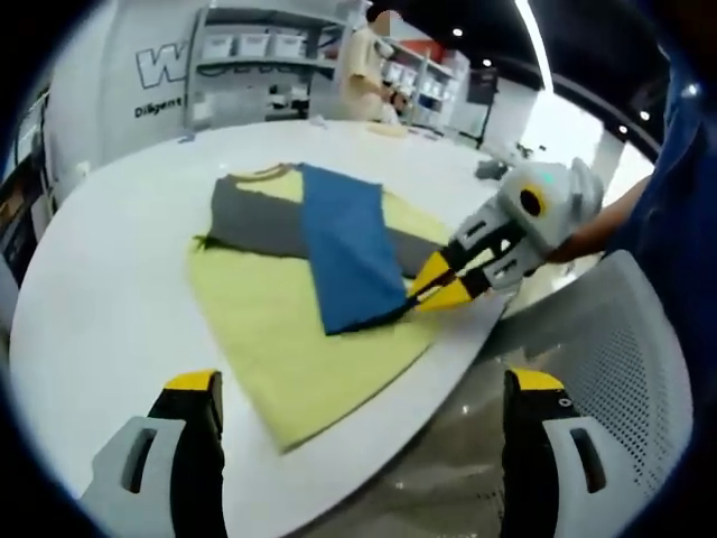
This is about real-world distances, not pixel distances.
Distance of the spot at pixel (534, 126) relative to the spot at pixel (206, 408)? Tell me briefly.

556.3cm or so.

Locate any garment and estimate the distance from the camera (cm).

(336, 241), 28.6cm

